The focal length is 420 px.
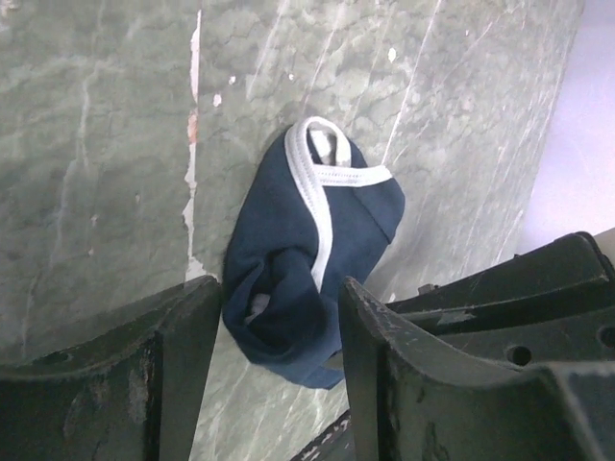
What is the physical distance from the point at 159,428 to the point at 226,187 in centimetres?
7.9

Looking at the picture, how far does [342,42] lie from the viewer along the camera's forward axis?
0.564 feet

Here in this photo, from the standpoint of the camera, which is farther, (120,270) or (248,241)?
(248,241)

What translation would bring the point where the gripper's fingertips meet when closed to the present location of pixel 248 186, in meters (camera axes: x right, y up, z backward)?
(-0.009, 0.034, -0.003)

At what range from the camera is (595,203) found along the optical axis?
607 mm

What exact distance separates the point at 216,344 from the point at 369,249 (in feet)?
0.297

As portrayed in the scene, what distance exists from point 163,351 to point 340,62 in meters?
0.136

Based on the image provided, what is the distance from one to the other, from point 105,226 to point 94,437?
2.53 inches

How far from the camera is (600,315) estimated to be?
166mm

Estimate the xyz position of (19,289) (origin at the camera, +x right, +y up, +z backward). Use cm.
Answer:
(-7.1, -1.5, -9.8)

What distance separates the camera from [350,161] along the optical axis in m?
0.190

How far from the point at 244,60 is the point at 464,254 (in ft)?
1.092

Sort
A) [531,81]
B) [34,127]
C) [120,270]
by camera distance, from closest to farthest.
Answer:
[34,127] < [120,270] < [531,81]

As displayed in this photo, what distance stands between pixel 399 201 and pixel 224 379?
122 mm

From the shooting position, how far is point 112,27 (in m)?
0.099

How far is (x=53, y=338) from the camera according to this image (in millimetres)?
108

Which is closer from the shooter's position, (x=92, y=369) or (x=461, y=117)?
(x=92, y=369)

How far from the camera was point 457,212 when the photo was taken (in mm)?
358

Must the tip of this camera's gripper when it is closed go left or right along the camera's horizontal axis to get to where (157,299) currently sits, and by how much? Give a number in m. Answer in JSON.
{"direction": "left", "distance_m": 0.036}

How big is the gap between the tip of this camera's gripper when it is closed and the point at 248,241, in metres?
0.017

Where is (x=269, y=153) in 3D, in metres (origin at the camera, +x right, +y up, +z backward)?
(-0.014, 0.029, -0.154)

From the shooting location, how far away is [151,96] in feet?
0.368

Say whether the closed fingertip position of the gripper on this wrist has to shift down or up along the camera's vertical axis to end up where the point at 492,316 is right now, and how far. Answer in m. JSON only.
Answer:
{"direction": "down", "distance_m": 0.019}

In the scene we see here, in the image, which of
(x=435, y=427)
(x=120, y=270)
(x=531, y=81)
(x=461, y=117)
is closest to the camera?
(x=435, y=427)

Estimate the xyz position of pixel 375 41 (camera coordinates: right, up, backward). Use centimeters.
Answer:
(3.1, 8.6, -19.1)

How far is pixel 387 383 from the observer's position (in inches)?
2.98

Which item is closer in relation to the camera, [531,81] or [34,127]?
[34,127]
